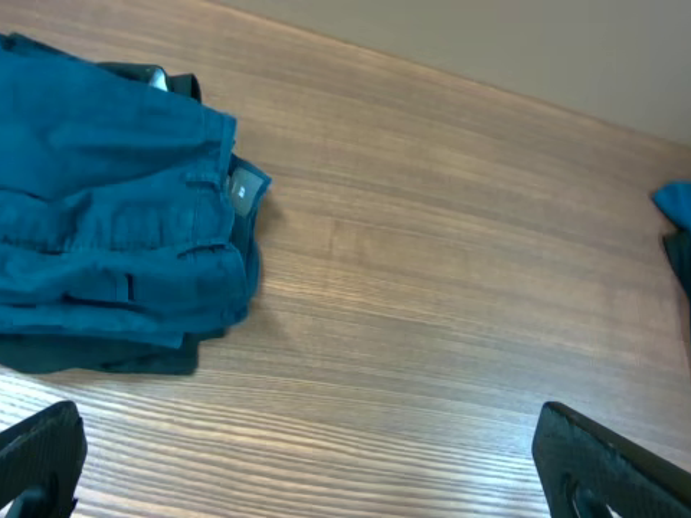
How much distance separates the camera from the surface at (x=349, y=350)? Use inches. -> It's 19.0 in away.
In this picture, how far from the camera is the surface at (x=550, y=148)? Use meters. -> It's about 0.689 m away.
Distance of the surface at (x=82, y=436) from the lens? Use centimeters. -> I'd say 9.2 cm.
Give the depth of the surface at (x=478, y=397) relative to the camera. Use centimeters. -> Close to 50.9 cm.
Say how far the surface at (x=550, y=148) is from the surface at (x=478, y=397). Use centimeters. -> Around 38.6 cm.
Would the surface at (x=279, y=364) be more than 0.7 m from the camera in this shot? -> no
